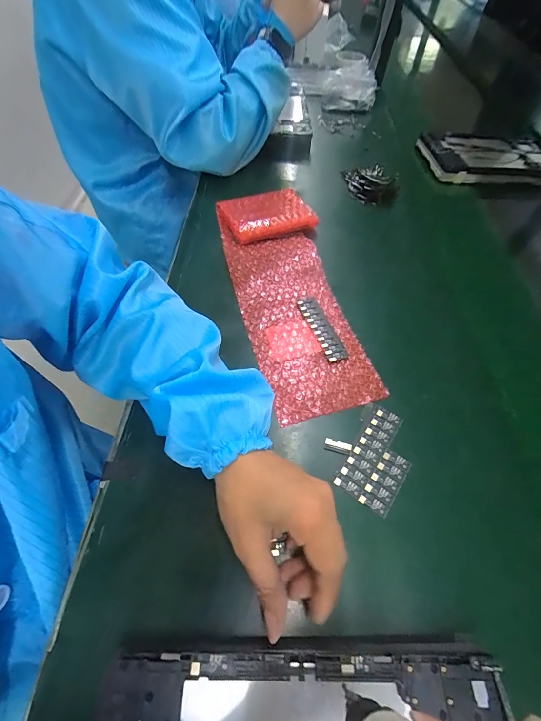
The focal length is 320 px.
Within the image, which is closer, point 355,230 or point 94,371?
point 94,371

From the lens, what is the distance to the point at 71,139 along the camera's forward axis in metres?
0.598

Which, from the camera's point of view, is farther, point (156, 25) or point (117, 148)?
point (117, 148)

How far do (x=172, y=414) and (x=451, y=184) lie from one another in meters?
0.680

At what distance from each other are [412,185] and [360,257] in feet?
0.944

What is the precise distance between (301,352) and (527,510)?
265 mm

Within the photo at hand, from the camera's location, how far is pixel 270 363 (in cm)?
34.8

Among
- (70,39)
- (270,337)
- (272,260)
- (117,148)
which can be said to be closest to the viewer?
(270,337)

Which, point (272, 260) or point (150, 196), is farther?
point (150, 196)

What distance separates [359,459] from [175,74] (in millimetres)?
564

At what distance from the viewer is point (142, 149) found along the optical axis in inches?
23.82

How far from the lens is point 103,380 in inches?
11.52

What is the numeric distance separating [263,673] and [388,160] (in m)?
0.872

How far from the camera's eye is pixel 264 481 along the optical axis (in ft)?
0.694

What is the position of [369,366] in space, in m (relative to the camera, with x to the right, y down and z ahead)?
(0.108, 0.007, 0.345)

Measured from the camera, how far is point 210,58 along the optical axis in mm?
491

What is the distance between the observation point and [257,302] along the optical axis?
39.7 cm

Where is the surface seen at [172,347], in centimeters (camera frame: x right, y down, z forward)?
(-8.4, -1.1, 27.2)

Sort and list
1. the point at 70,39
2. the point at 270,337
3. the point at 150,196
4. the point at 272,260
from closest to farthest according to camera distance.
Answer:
the point at 270,337 → the point at 272,260 → the point at 70,39 → the point at 150,196

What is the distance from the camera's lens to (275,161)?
64.2 centimetres

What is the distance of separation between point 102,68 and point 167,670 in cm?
71.2

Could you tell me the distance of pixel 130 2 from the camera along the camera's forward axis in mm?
432

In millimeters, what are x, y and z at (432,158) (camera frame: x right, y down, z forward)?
(313, -388, 622)
